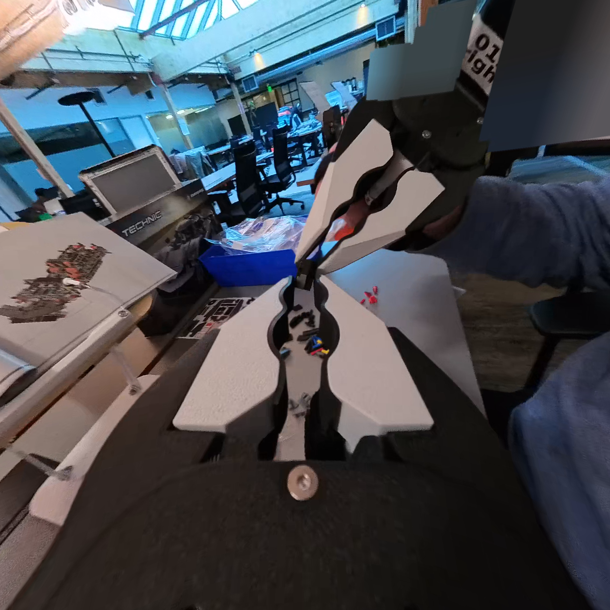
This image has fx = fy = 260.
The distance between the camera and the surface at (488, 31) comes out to 134mm.
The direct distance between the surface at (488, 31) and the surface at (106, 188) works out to 987mm.
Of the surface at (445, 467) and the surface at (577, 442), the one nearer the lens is the surface at (445, 467).
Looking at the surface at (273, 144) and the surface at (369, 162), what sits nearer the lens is the surface at (369, 162).
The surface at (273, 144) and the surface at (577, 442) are 3460mm apart.
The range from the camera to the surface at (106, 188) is 788mm.
